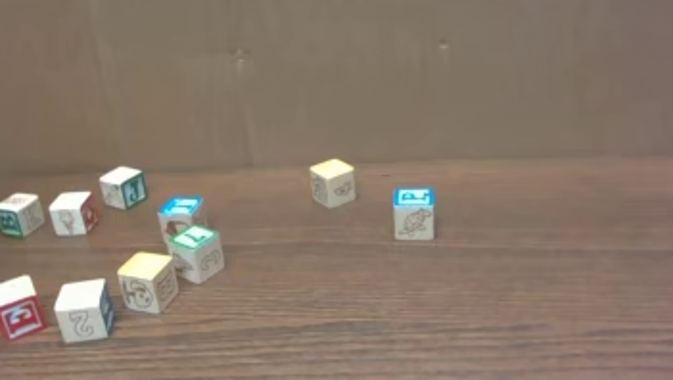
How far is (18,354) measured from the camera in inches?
15.48

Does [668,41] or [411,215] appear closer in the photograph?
[411,215]

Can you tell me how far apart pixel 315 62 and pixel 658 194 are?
312mm

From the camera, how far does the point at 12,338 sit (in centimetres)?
40.8

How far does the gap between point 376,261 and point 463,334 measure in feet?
0.324

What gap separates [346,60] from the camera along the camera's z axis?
59.9cm

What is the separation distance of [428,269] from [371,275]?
0.134ft

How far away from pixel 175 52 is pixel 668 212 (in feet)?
1.480

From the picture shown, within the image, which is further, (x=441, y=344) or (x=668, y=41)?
(x=668, y=41)

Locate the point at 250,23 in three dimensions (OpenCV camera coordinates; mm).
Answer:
(-83, -159, 590)

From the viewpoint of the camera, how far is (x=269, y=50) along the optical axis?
601mm

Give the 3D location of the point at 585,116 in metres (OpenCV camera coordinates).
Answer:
(0.225, -0.068, 0.606)

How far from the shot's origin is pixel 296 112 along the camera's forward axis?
2.052ft

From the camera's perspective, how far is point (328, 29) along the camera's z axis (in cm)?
58.7

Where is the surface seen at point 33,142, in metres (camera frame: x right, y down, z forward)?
(-0.349, -0.054, 0.676)

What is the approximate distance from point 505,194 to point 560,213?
5.2cm

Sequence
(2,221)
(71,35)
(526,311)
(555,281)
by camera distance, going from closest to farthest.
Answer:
1. (526,311)
2. (555,281)
3. (2,221)
4. (71,35)

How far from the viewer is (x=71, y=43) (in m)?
0.616

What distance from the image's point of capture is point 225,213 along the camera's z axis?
0.557 m

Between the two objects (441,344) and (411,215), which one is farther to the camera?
(411,215)

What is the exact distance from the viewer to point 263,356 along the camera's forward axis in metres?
0.384

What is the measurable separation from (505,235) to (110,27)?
0.421 meters

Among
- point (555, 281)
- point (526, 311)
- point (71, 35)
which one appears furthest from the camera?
point (71, 35)
